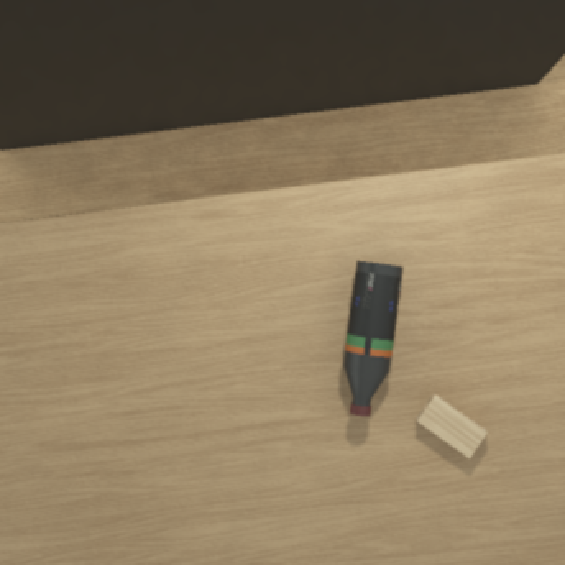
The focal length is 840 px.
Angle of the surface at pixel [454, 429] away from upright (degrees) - 90 degrees
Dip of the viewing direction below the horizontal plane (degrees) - 85 degrees
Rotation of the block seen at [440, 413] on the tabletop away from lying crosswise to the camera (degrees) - 35 degrees
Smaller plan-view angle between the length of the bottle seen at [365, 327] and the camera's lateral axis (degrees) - 82 degrees
